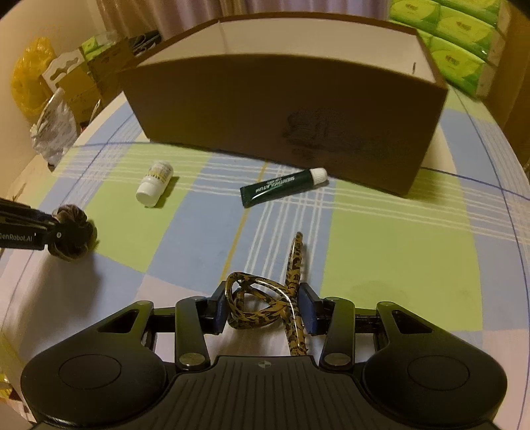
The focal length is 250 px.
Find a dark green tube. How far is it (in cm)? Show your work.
Location: (282, 188)
Endpoints: (241, 198), (327, 174)
Apparent size = √((327 - 241)² + (198 - 174)²) = 89 px
True size ≈ 8.4 cm
Depth = focal length × true size / apparent size = 250 × 8.4 / 89 = 23.6 cm
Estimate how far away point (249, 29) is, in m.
0.330
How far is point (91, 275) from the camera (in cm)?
20.7
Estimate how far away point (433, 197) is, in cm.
20.7
